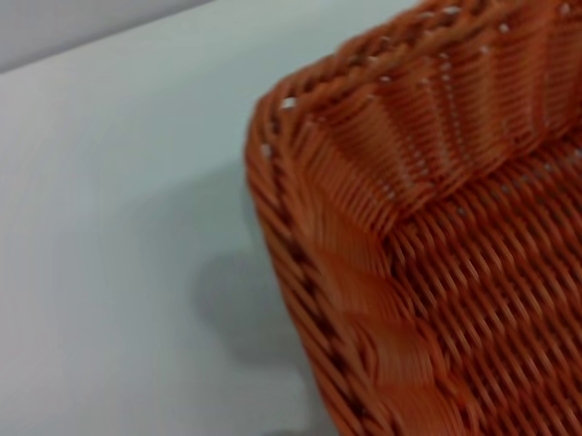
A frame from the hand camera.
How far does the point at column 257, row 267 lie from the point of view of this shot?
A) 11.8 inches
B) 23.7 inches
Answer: A)
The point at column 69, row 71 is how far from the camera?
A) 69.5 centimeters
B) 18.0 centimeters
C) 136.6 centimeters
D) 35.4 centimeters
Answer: D)
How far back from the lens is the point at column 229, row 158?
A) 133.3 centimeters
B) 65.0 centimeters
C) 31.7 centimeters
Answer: C)
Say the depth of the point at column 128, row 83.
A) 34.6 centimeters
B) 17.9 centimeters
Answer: A)
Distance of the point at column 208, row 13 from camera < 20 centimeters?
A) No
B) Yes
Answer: A)
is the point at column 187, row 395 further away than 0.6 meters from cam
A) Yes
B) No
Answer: B)
